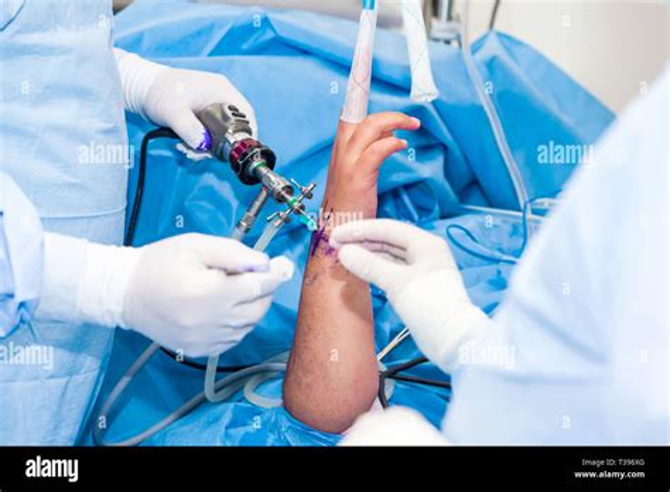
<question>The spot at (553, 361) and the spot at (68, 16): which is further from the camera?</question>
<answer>the spot at (68, 16)</answer>
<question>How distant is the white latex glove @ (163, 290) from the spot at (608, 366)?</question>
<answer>16.9 in</answer>
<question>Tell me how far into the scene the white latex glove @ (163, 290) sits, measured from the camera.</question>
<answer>41.6 in</answer>
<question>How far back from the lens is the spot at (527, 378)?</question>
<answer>34.1 in</answer>
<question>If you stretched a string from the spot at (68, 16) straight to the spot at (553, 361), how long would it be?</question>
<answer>24.4 in</answer>
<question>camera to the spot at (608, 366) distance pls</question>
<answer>33.6 in</answer>
